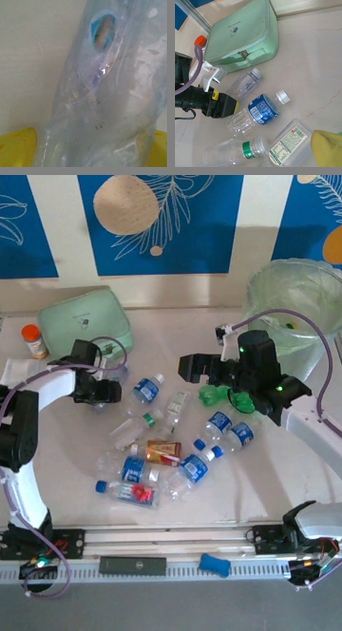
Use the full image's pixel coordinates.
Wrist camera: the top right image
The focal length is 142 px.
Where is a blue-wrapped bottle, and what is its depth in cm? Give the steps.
Pixel: (261, 109)
Edges: (251, 102), (266, 123)
Span in pixels = √((266 − 251)² + (123 − 102)²) = 26 px
Real span ≈ 5.9 cm
Distance from the camera = focal length × real span ÷ span in pixels = 142 × 5.9 ÷ 26 = 32.2 cm
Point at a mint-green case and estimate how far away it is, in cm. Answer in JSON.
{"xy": [244, 43], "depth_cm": 41.1}
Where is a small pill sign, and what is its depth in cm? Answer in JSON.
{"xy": [235, 30], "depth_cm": 47.6}
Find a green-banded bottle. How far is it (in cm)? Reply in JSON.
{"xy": [229, 152], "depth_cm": 31.3}
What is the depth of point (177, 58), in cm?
28.5
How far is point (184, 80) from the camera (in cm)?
30.0
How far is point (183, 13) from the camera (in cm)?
70.8
